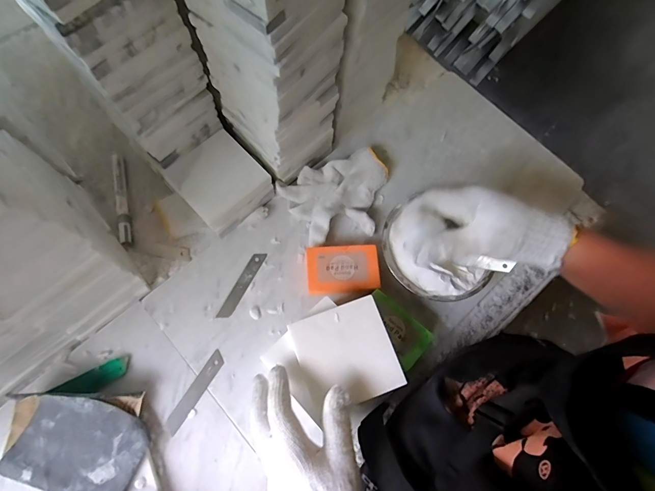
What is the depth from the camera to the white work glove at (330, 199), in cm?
50.8
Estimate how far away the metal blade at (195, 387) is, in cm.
43.8
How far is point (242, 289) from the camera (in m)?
0.479
